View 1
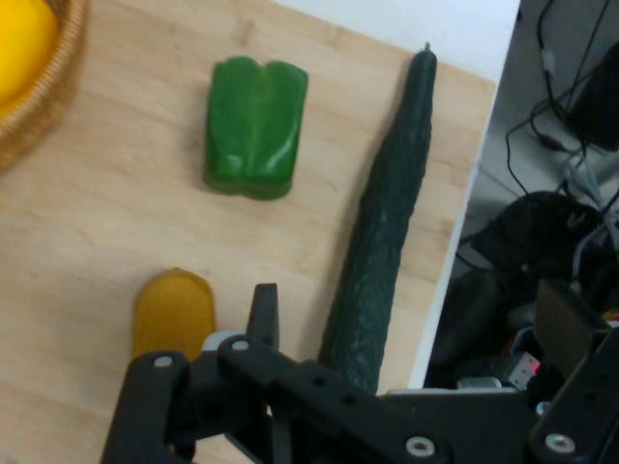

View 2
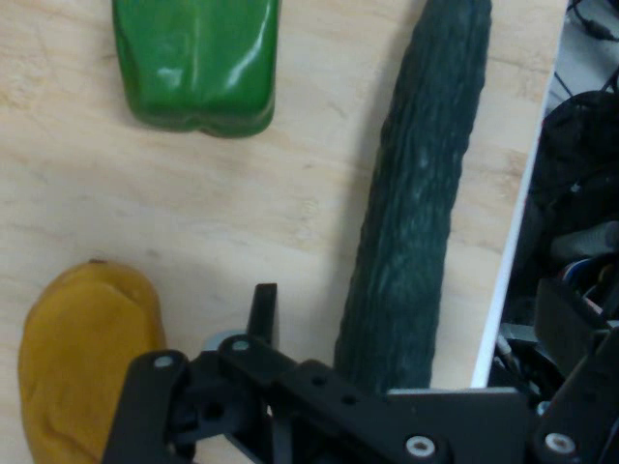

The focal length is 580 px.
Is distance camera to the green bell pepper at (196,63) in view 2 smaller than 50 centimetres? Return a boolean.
true
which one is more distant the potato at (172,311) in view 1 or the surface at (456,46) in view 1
the surface at (456,46) in view 1
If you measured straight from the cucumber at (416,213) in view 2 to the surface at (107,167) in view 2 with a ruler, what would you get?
about 13.1 centimetres
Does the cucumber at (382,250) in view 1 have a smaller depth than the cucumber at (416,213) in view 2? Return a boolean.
false
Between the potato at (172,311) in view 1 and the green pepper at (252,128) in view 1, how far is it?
about 11.6 centimetres
